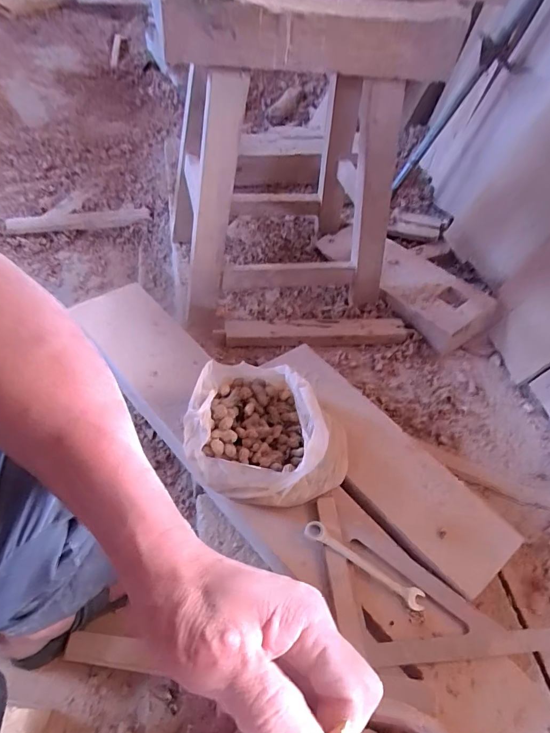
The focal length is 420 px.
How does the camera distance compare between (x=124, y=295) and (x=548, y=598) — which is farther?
(x=124, y=295)

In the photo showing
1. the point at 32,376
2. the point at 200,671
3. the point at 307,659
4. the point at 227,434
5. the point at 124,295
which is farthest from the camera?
the point at 124,295

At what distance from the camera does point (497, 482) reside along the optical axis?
0.76 m

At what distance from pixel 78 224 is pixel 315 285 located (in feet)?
2.57

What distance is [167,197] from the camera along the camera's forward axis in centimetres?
144.3

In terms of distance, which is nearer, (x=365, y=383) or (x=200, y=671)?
(x=200, y=671)

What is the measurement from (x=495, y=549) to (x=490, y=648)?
139 mm

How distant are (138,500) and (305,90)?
2.30m

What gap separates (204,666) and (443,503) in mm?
567

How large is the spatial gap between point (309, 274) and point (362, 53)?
1.179 ft

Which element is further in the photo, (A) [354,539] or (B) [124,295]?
(B) [124,295]

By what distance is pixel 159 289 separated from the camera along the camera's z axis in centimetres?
118.4

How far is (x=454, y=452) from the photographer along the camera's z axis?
2.636ft

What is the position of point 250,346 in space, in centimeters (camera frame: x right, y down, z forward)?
(-5.5, -2.7, 94.5)

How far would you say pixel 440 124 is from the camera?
1.43 meters

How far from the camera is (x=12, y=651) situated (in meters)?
0.50

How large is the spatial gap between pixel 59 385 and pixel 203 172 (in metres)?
0.77

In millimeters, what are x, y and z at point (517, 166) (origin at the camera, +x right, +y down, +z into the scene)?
(575, -442, 1158)

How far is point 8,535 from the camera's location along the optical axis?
0.31 metres

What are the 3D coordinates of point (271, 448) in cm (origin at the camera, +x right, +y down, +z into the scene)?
(-0.7, 13.9, 65.4)

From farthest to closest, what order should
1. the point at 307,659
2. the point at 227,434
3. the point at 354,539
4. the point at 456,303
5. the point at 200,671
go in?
the point at 456,303 → the point at 227,434 → the point at 354,539 → the point at 307,659 → the point at 200,671

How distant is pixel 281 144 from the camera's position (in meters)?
1.53

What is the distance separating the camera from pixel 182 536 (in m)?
0.21
